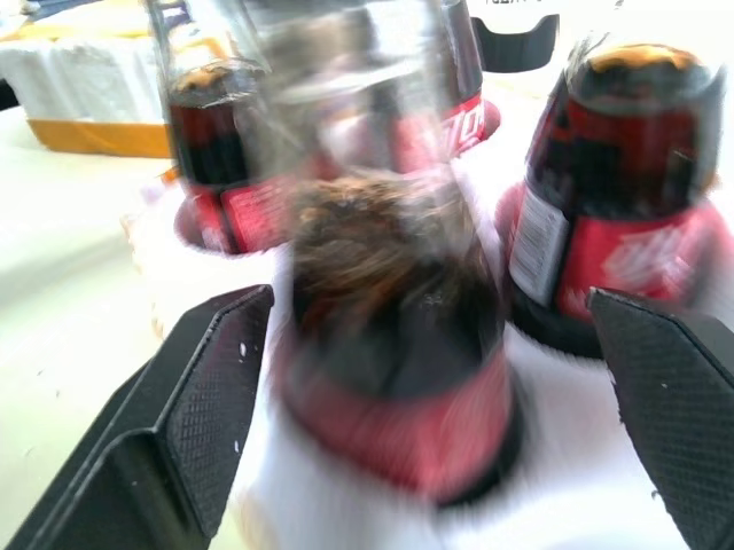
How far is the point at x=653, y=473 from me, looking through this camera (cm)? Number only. 7.8
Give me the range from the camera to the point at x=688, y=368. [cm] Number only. 6.7
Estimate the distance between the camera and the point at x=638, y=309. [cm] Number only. 8.1
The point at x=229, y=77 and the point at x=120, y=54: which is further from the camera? point at x=120, y=54
